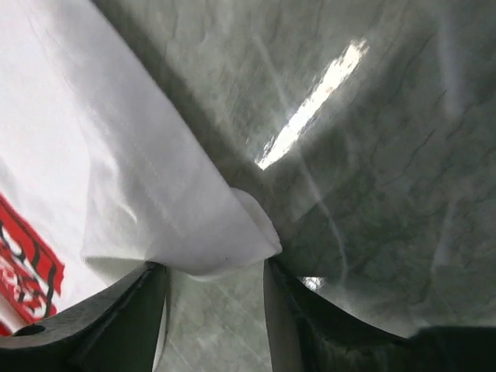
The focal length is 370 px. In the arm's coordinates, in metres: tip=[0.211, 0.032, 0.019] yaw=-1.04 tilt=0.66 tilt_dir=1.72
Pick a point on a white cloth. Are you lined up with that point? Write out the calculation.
White cloth: at (35, 92)
Spot straight below the gripper: (226, 252)
Error right in the picture ~ -0.125 m
Error up in the picture ~ 0.043 m
Picture right, in the arm's axes = (cos(yaw), sin(yaw)) = (cos(-1.04), sin(-1.04)) = (0.506, -0.862)
Picture up, in the arm's axes = (-sin(yaw), cos(yaw)) = (0.862, 0.506)
Move = error right * picture right + error up * picture up = -0.125 * (0.506, -0.862) + 0.043 * (0.862, 0.506) = (-0.026, 0.130) m
New position = tip + move = (0.211, 0.032) + (-0.026, 0.130) = (0.185, 0.162) m
Length of the move = sqrt((-0.026)**2 + 0.130**2) = 0.133 m
Lined up (within 0.02 m)? 0.133 >= 0.02, so no
